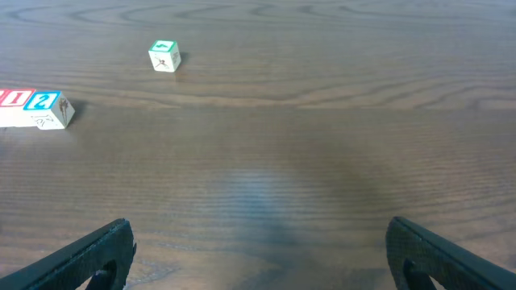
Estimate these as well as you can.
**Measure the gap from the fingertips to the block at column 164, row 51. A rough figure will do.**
approx 31cm

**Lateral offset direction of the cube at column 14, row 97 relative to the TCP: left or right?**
left

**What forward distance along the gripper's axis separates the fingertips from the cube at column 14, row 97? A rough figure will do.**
Estimated 20cm.

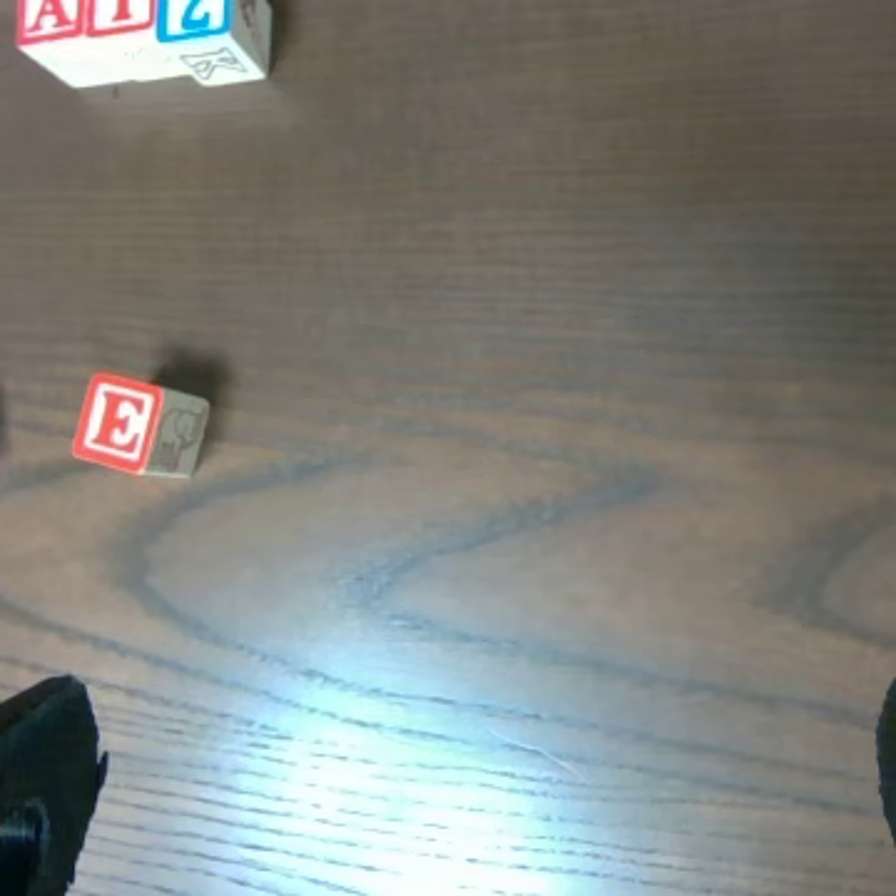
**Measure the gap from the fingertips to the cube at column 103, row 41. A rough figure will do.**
approx 30cm

